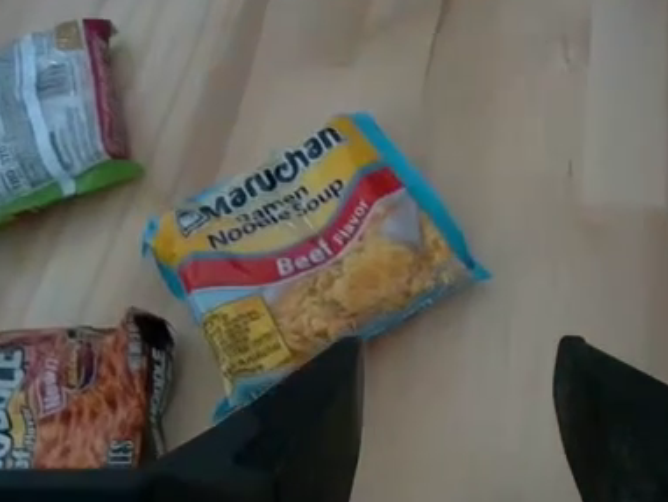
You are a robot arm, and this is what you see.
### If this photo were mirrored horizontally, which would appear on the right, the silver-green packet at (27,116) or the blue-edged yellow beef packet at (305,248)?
The silver-green packet

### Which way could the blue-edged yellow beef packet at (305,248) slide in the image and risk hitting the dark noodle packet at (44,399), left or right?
Left

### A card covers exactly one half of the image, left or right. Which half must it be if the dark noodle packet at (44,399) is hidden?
Left

